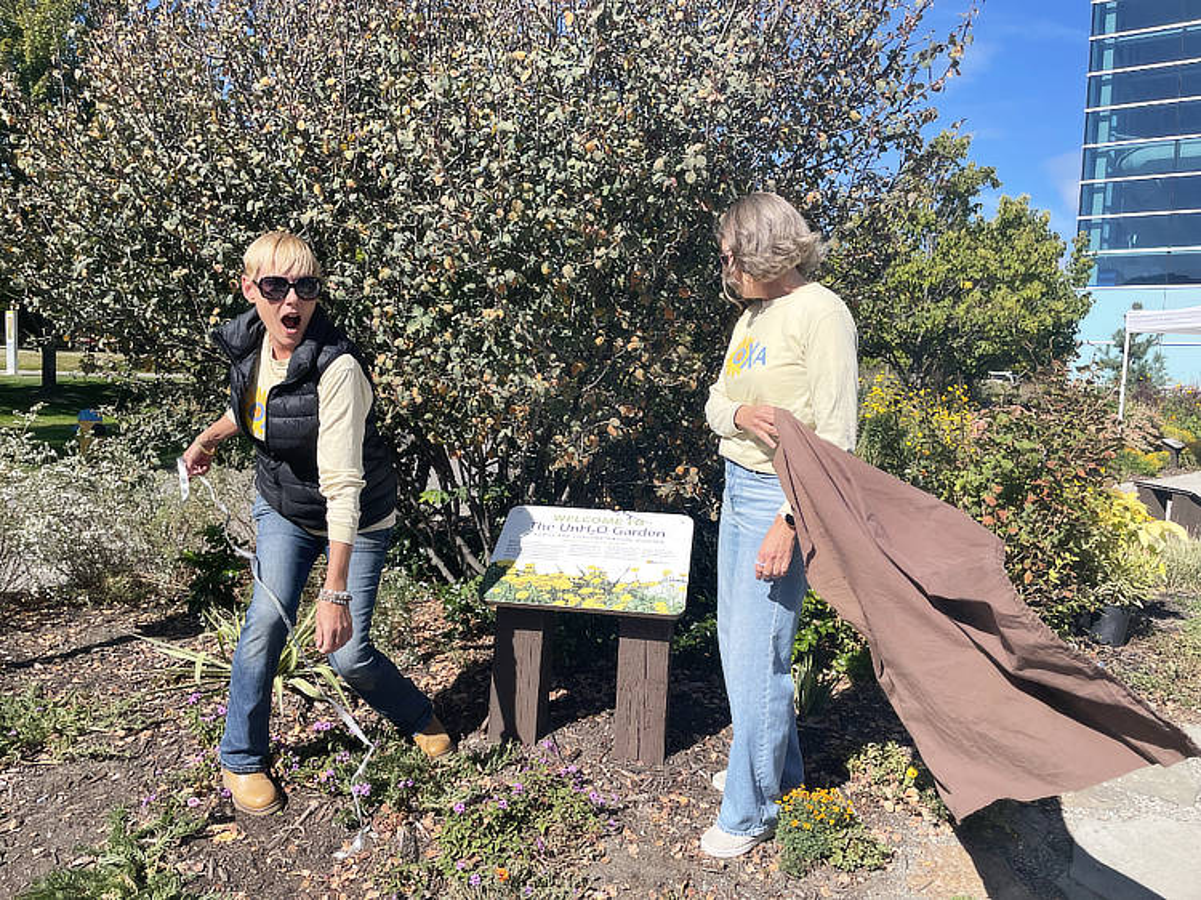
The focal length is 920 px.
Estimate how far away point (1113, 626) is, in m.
5.39
